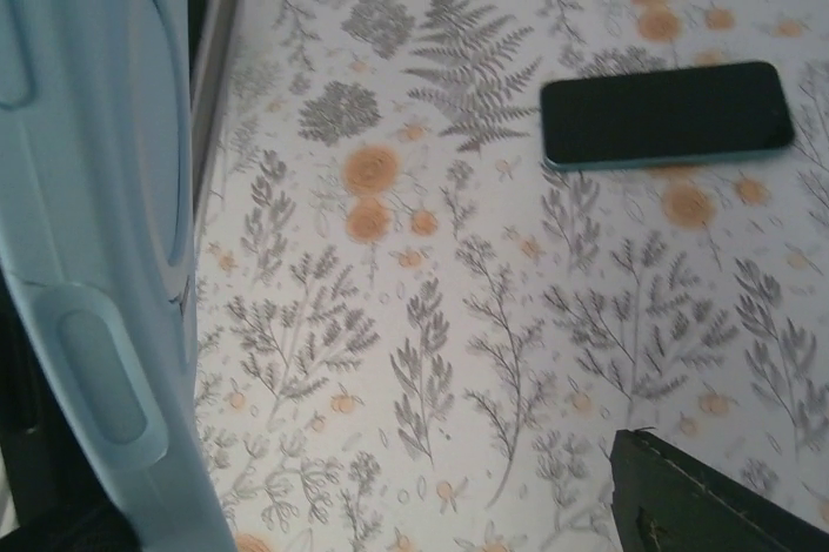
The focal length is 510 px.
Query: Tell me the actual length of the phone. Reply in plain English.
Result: A ruler laid along the phone would read about 147 mm.
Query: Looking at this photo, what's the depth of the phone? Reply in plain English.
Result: The depth of the phone is 316 mm.
